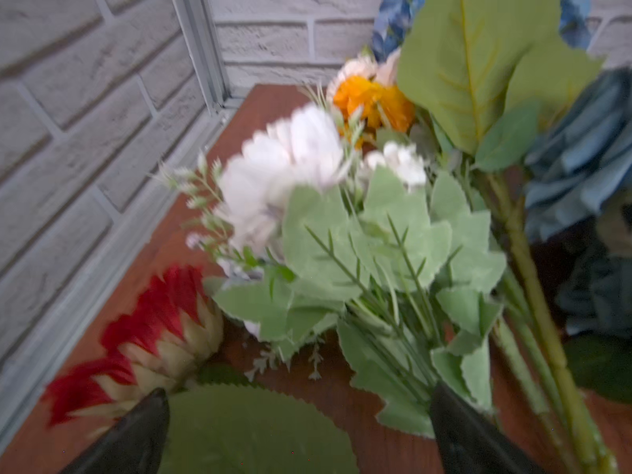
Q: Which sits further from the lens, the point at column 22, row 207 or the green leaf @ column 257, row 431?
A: the point at column 22, row 207
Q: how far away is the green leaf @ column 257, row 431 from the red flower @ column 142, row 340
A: approx. 6.1cm
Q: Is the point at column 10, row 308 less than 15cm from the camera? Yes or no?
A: no
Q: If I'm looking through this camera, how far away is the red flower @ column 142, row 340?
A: approx. 10.9cm
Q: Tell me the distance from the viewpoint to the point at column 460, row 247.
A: approx. 14.1cm
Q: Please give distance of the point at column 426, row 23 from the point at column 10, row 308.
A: approx. 36.8cm
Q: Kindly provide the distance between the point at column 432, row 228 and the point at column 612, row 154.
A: approx. 7.8cm
